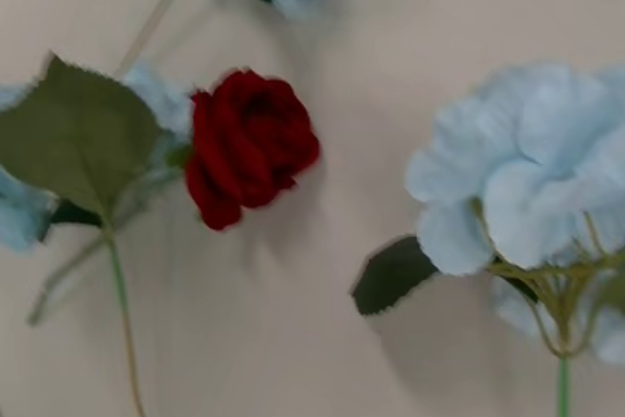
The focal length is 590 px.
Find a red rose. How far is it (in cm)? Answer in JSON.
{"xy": [246, 137], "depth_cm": 30.9}
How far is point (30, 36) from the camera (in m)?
0.53
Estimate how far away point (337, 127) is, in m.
0.36
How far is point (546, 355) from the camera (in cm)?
28.3
